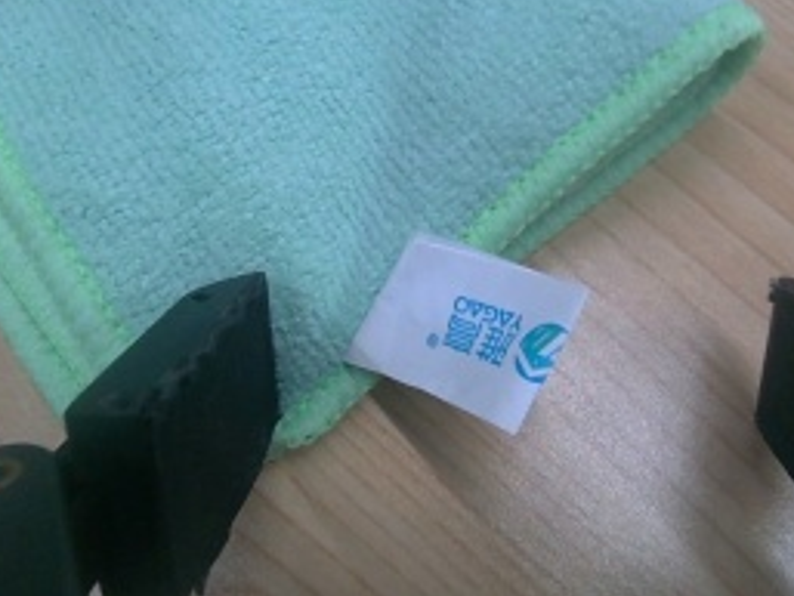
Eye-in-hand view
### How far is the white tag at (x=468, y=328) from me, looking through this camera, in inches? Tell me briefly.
The distance from the camera to the white tag at (x=468, y=328) is 3.5 inches.

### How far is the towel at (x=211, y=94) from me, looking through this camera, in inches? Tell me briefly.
The distance from the camera to the towel at (x=211, y=94) is 4.2 inches.

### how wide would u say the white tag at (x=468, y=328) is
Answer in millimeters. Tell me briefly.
A gripper closing on the white tag at (x=468, y=328) needs an opening of about 25 millimeters.

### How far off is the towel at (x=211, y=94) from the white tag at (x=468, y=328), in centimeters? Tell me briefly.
The straight-line distance between the white tag at (x=468, y=328) and the towel at (x=211, y=94) is 5.7 centimeters.

